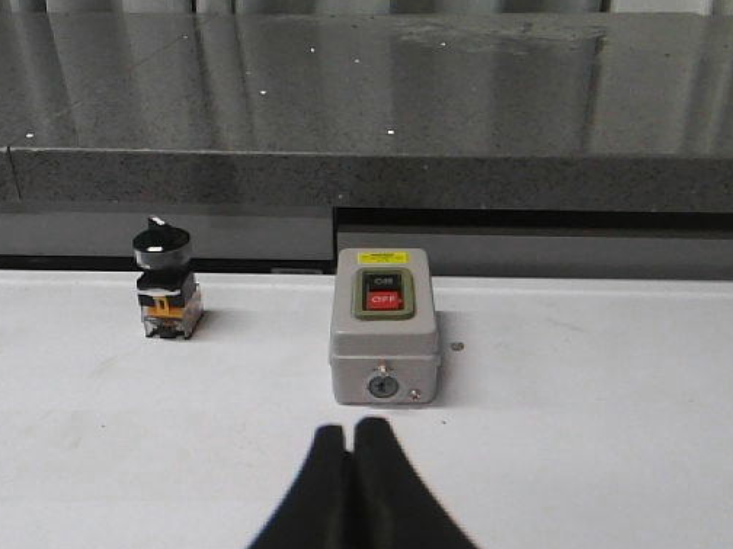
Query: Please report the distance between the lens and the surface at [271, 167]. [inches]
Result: Its depth is about 19.1 in.
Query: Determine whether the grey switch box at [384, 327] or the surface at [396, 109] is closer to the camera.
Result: That would be the grey switch box at [384, 327].
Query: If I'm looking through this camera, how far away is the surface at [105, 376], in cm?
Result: That's 41.8 cm.
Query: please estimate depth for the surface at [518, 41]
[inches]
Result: Roughly 32.7 in.
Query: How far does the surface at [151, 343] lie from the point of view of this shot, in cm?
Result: Its depth is about 44.9 cm.
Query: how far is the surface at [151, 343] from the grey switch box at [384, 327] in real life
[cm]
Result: Roughly 16.3 cm.
